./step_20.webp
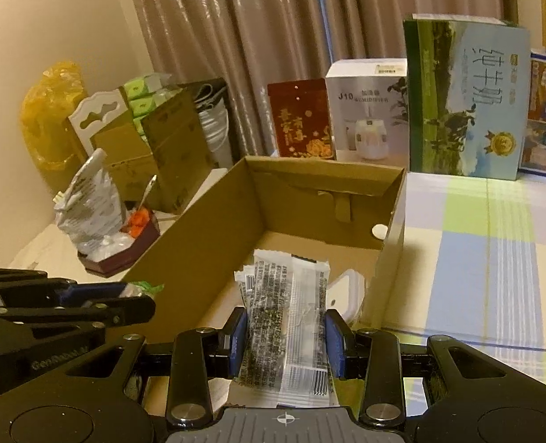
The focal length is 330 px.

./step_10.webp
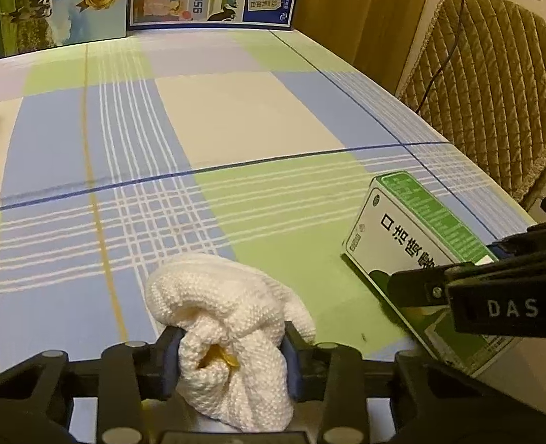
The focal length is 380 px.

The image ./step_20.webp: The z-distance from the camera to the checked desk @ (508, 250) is 15 in.
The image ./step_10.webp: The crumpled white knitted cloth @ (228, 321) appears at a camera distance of 5 in.
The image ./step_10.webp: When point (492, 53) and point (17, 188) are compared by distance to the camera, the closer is point (17, 188).
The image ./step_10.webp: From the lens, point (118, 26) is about 18 in away.
